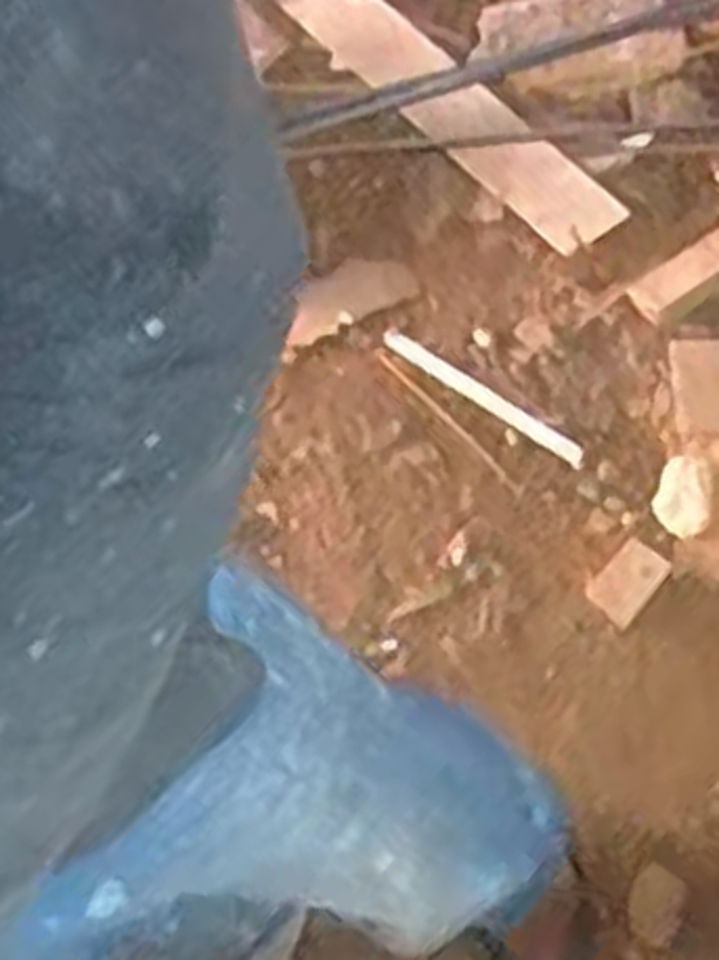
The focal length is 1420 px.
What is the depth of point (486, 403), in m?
1.440
